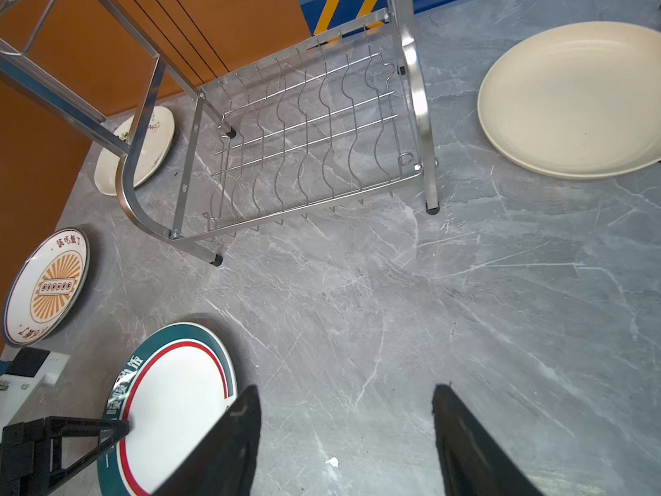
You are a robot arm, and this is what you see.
- how far away is the spot at pixel column 438, row 208 from the camera in this shot
1. 31.7 centimeters
2. 49.5 centimeters
- 1.
- Which is at less depth: the spot at pixel column 631, row 432 or the spot at pixel column 22, row 371?
1. the spot at pixel column 631, row 432
2. the spot at pixel column 22, row 371
- 1.
- Less than 60 centimeters between the lens and the spot at pixel column 268, row 303?
1. Yes
2. No
- 1.
